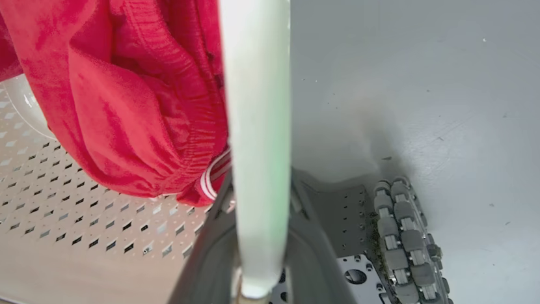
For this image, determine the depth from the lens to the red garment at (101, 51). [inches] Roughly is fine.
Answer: Around 7 in
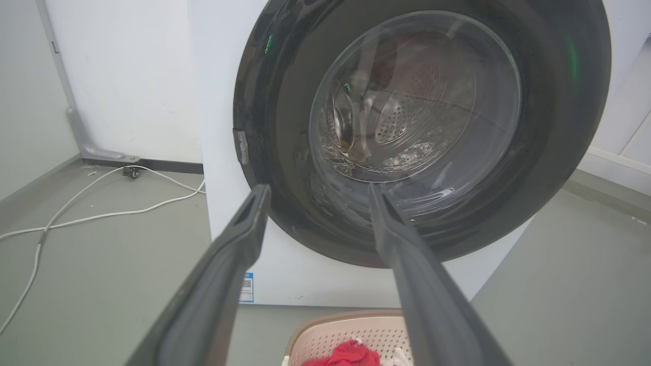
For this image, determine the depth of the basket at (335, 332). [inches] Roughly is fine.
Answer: Around 19 in
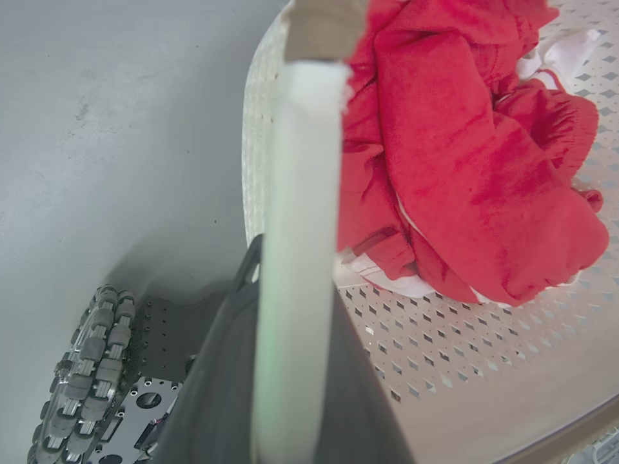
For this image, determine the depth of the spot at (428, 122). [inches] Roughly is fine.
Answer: Around 7 in
